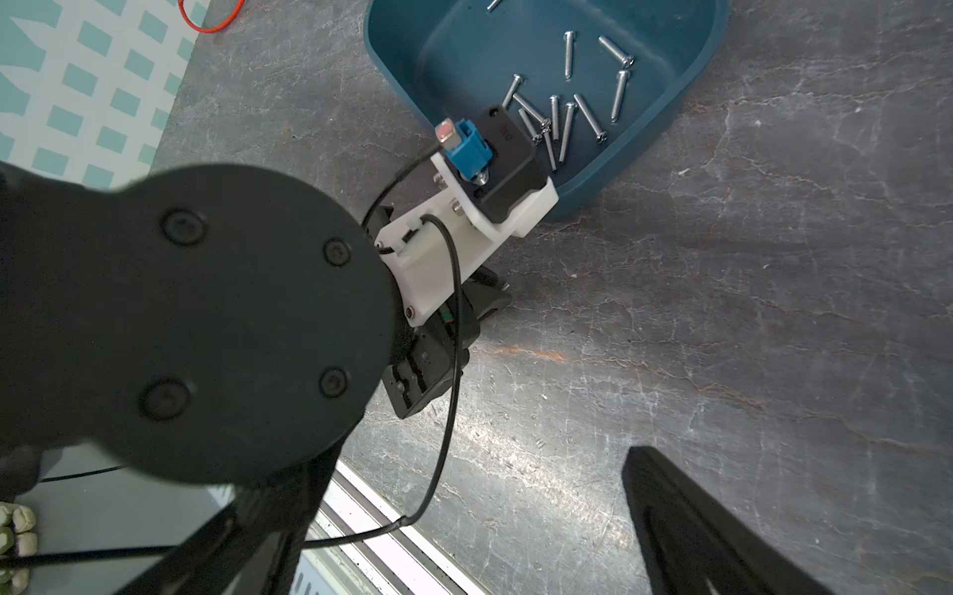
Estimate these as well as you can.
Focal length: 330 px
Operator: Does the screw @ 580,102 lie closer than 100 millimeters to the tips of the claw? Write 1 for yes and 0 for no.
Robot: 0
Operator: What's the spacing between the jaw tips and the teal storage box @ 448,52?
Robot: Roughly 34.4 centimeters.
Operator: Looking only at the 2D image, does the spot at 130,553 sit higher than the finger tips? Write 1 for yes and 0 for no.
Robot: 0.
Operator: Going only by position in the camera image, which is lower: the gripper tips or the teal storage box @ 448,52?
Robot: The gripper tips.
